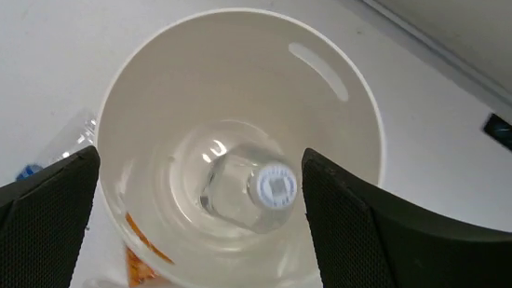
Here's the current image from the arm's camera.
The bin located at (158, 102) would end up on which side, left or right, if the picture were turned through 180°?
right
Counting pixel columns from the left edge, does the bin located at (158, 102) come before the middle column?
yes
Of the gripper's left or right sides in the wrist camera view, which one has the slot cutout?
right
